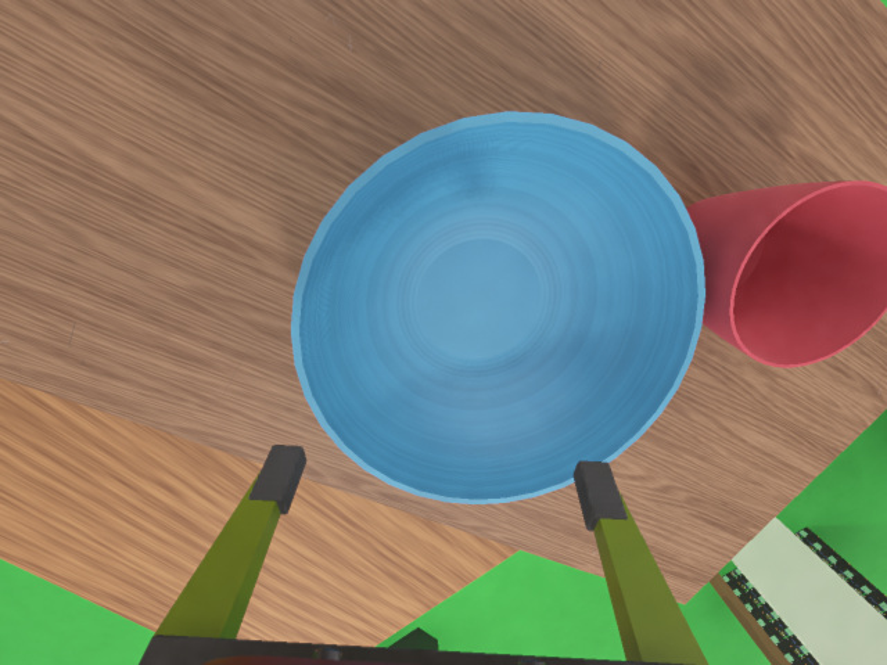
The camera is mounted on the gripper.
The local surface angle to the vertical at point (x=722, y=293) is 3 degrees.
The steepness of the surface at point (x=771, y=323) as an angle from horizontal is 81 degrees.
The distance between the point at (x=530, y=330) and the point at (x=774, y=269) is 13 cm.
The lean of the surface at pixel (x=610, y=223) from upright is 33 degrees.
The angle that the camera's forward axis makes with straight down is 23 degrees.
